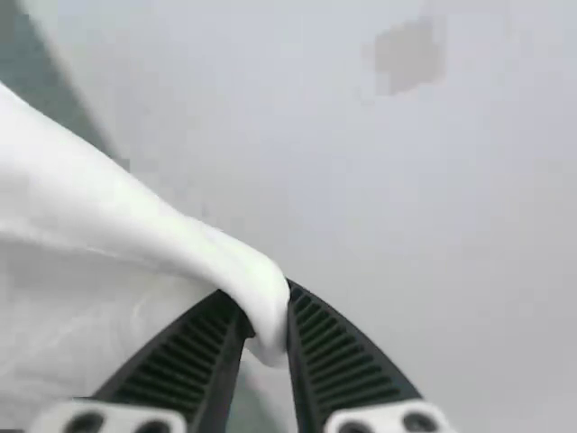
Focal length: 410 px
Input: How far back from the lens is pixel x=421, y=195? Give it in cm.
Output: I'd say 37 centimeters.
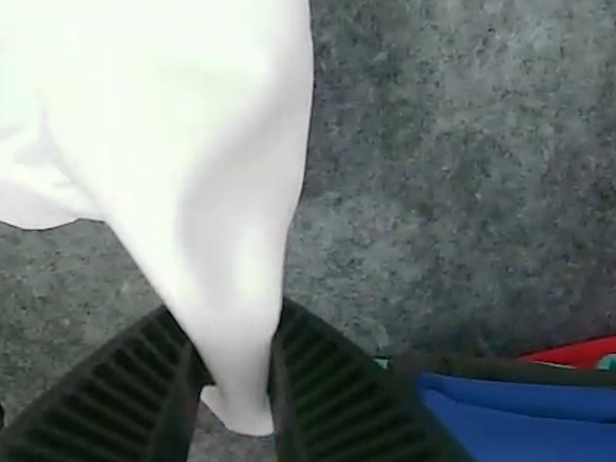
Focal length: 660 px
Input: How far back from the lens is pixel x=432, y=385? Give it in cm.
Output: I'd say 21 centimeters.
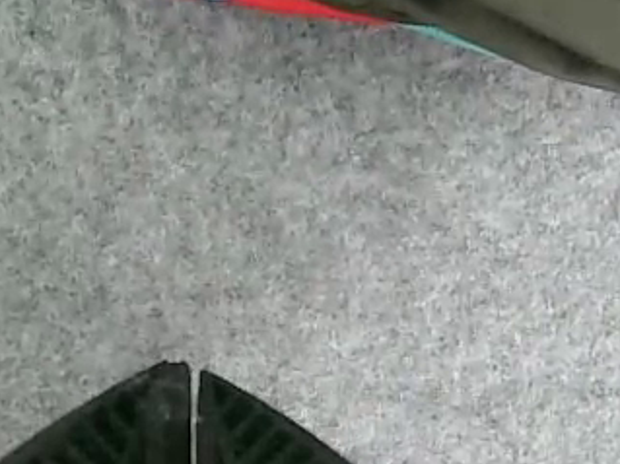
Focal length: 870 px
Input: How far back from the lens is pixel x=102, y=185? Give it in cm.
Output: I'd say 21 centimeters.
